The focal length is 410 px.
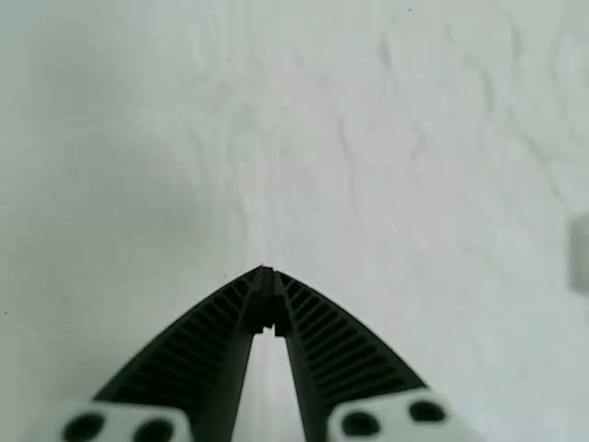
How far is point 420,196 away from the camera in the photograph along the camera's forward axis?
0.184 meters

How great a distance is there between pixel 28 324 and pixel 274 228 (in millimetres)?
146

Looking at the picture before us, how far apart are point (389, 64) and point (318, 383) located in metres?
0.147

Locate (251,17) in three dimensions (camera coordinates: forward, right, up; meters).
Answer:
(0.196, -0.019, 0.095)

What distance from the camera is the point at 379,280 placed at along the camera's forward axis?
0.618 ft

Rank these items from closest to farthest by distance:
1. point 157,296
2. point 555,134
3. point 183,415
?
point 183,415, point 555,134, point 157,296

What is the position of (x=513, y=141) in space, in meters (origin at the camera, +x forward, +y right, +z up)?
(0.176, 0.093, 0.033)

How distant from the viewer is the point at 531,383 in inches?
7.02

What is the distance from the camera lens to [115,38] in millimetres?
210

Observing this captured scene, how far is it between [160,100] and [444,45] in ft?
0.439

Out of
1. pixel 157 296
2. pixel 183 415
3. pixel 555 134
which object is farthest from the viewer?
pixel 157 296

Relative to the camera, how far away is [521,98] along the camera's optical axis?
0.573 ft

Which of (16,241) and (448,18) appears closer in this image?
(448,18)

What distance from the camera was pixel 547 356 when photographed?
0.580 feet

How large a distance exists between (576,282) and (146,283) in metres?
0.195

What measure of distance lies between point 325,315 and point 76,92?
184 mm

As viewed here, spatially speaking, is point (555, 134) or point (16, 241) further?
point (16, 241)

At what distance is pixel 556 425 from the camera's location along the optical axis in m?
0.177

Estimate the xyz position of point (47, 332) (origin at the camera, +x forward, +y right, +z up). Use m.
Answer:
(0.223, -0.131, -0.060)

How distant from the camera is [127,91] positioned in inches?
8.24

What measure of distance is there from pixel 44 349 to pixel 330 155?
0.601ft

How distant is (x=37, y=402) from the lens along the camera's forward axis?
0.226 metres
